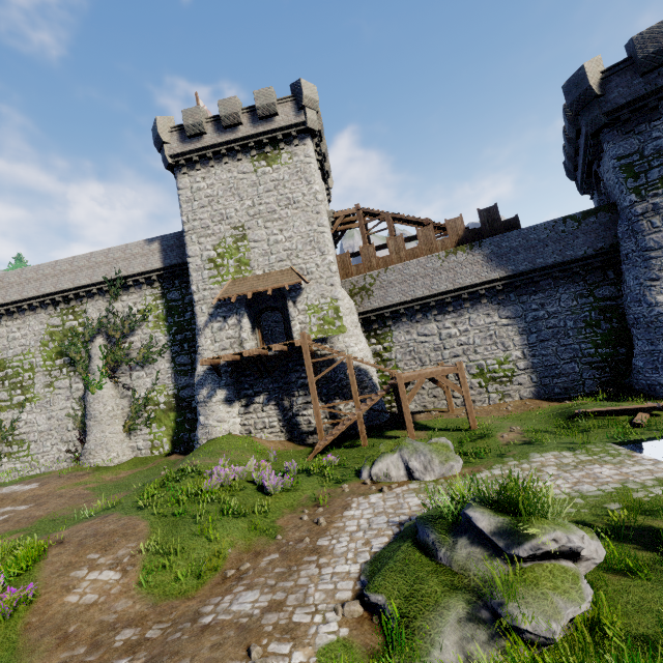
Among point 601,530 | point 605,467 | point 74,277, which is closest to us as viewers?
point 601,530

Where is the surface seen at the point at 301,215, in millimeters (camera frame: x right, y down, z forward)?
(-1952, -7638, 21922)

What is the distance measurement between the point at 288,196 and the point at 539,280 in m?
16.4

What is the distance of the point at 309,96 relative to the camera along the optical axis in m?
22.0

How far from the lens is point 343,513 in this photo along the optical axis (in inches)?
397

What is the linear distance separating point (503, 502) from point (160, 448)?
973 inches

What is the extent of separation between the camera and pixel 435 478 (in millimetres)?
11406

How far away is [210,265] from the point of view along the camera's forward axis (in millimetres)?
22219

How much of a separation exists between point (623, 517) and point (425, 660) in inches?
218

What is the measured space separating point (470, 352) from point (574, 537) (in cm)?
1653

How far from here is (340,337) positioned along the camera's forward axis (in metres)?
20.9

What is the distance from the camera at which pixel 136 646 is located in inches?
228

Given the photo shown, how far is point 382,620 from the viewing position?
511cm

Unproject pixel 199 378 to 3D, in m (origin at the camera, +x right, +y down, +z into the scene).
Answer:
(-8.39, 2.99, 21.05)

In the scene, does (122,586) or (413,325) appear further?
(413,325)

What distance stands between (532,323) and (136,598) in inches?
845

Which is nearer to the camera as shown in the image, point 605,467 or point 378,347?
point 605,467

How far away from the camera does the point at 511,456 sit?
11852 millimetres

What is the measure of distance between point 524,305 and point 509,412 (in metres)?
6.51

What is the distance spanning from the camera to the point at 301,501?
11.5 metres

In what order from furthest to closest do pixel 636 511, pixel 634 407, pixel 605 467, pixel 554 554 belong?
pixel 634 407 → pixel 605 467 → pixel 636 511 → pixel 554 554

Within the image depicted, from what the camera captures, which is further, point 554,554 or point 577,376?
point 577,376

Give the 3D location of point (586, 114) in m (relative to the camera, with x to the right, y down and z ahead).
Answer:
(13.25, -11.26, 17.20)
